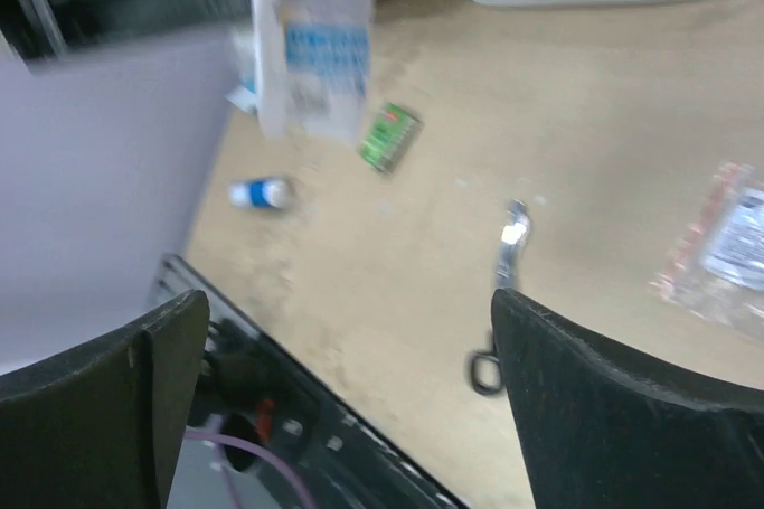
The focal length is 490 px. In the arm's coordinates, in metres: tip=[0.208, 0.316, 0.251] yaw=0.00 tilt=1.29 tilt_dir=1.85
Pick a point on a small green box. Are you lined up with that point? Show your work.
Small green box: pixel (396, 125)
Where the gripper would land if lowered vertically: (607, 344)
Offset right in the picture ≈ -0.143 m
Offset up in the picture ≈ 0.205 m
Picture right, in the arm's axes = (cos(yaw), sin(yaw)) = (cos(0.00), sin(0.00)) = (1.000, 0.000)
Picture up, in the arm's axes = (-sin(yaw), cos(yaw)) = (0.000, 1.000)
Move = offset right × picture right + offset up × picture up = -0.143 × (1.000, 0.000) + 0.205 × (0.000, 1.000) = (-0.143, 0.205) m
New position = tip + move = (0.208, 0.316) + (-0.143, 0.205) = (0.065, 0.521) m
Length of the move = √((-0.143)² + 0.205²) = 0.250 m
Lined up (within 0.02 m)? 0.250 ≥ 0.02, so no
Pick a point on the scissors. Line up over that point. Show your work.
Scissors: pixel (515, 232)
Where the gripper would land if lowered vertically: (607, 344)
Offset right in the picture ≈ -0.053 m
Offset up in the picture ≈ 0.088 m
Picture right, in the arm's axes = (cos(yaw), sin(yaw)) = (cos(0.00), sin(0.00)) = (1.000, 0.000)
Picture up, in the arm's axes = (-sin(yaw), cos(yaw)) = (0.000, 1.000)
Move = offset right × picture right + offset up × picture up = -0.053 × (1.000, 0.000) + 0.088 × (0.000, 1.000) = (-0.053, 0.088) m
New position = tip + move = (0.208, 0.316) + (-0.053, 0.088) = (0.155, 0.404) m
Length of the move = √((-0.053)² + 0.088²) = 0.103 m
Lined up already (within 0.02 m)? 0.103 ≥ 0.02, so no
